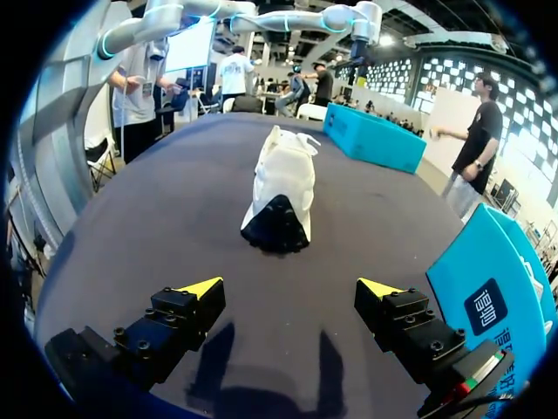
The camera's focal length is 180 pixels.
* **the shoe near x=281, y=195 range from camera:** 7.0 inches
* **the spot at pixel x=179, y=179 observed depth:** 12.4 inches
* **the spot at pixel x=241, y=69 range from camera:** 84.4 inches
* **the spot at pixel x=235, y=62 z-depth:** 79.7 inches
